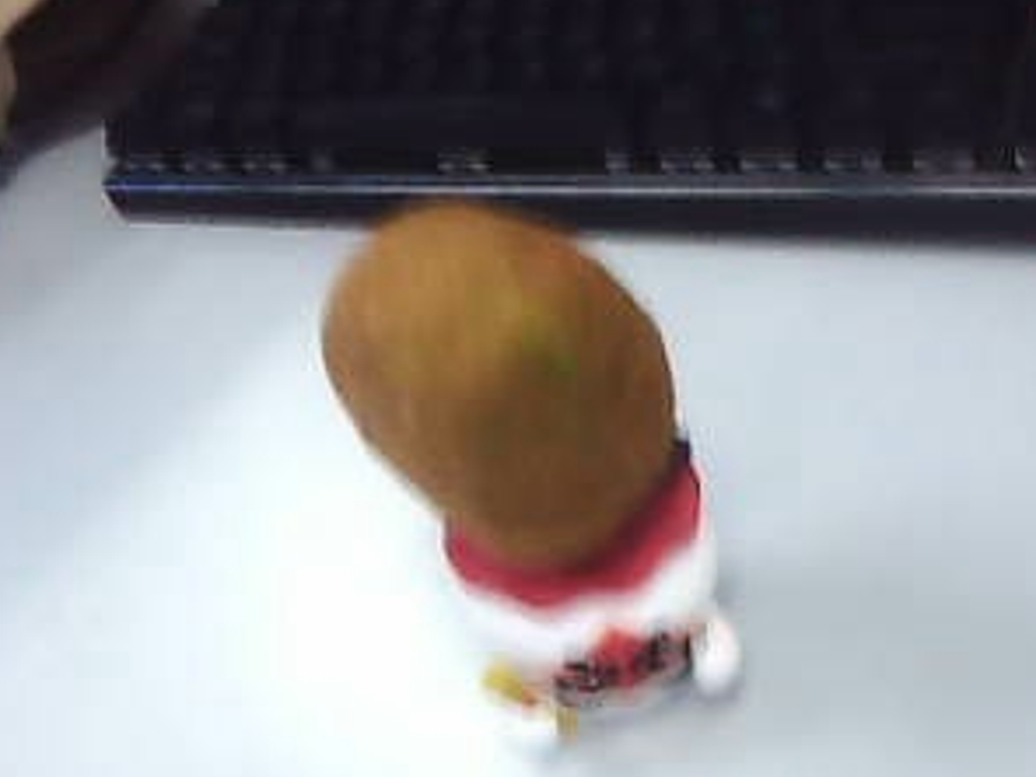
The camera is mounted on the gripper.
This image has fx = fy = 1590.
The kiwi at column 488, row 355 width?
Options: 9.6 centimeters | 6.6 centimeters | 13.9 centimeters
6.6 centimeters
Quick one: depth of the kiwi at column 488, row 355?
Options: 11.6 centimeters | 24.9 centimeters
24.9 centimeters
